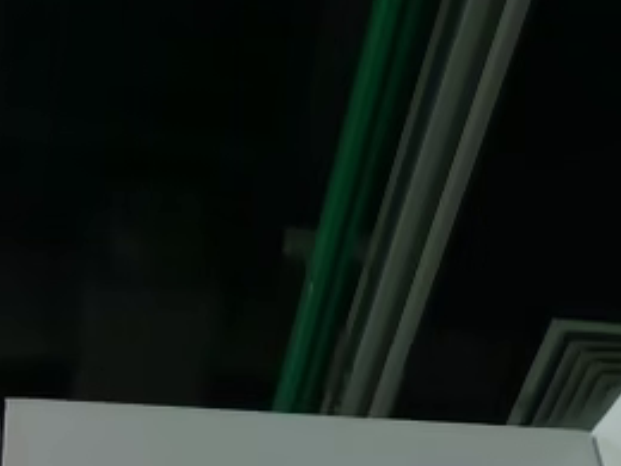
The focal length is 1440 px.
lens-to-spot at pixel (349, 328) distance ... 9.5 feet
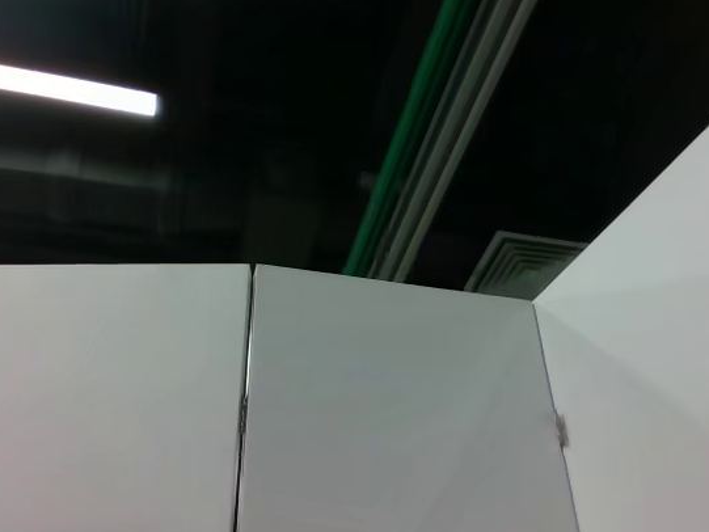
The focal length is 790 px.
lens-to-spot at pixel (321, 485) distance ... 2.9 feet
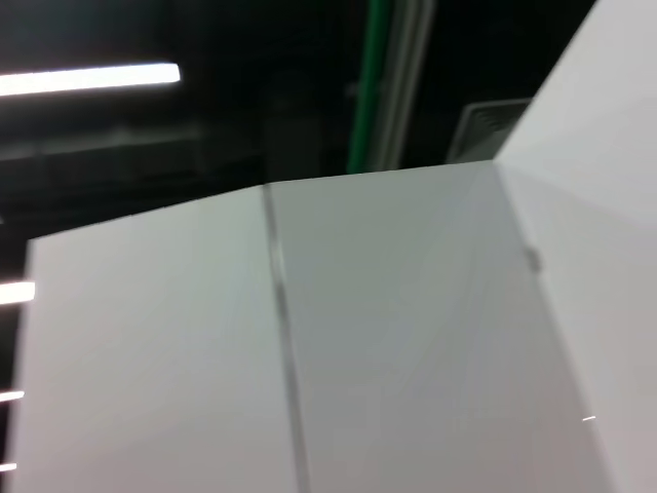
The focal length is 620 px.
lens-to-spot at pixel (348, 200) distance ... 3.4 feet
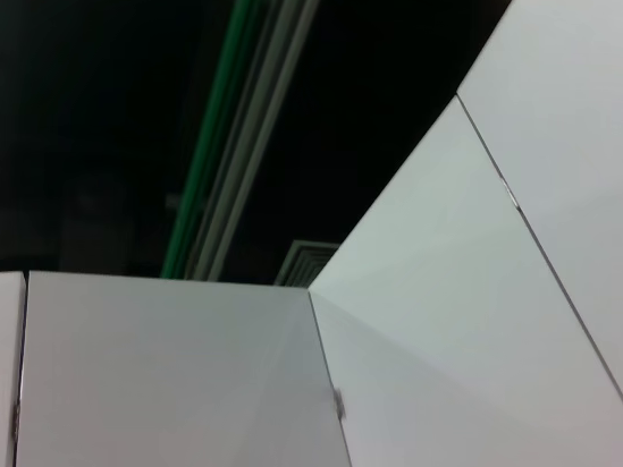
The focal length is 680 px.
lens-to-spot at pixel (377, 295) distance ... 3.0 feet
